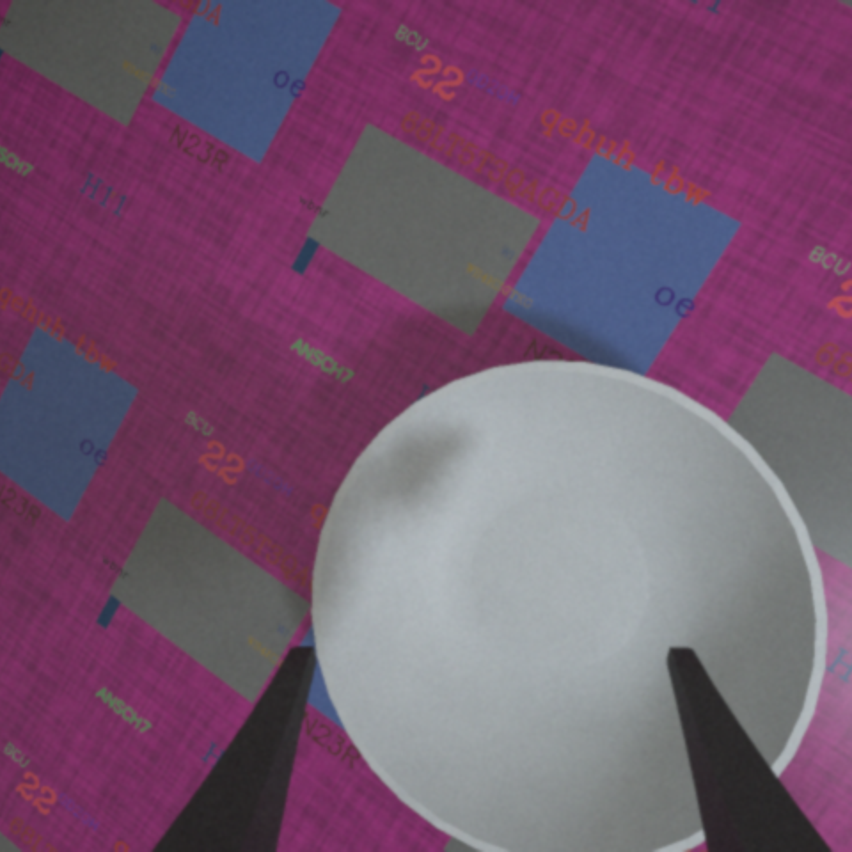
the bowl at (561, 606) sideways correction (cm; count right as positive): 2.7
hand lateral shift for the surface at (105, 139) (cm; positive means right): -16.8
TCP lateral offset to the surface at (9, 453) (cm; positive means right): -21.9
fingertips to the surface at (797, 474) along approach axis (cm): 9.1
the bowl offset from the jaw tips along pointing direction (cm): 7.1
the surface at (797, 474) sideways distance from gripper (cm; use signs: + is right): 10.9
